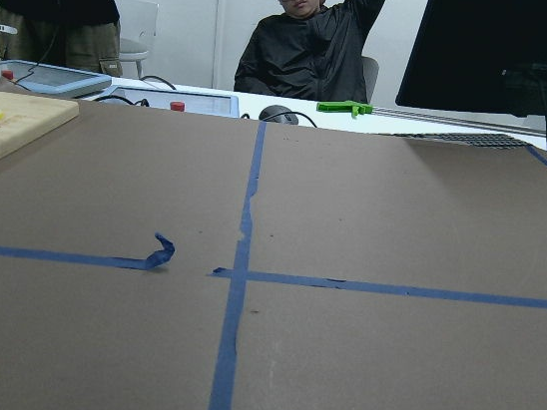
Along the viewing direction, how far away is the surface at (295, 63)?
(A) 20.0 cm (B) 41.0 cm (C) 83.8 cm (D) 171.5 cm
(D) 171.5 cm

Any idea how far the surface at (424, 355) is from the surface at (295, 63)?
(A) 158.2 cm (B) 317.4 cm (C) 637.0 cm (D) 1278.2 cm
(A) 158.2 cm

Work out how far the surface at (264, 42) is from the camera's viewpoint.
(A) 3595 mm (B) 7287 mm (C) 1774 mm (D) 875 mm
(C) 1774 mm

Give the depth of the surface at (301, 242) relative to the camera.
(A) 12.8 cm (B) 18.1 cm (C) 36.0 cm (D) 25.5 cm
(C) 36.0 cm

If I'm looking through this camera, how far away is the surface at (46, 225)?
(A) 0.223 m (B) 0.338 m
(B) 0.338 m

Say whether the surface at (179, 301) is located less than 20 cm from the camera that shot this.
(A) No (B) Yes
(A) No

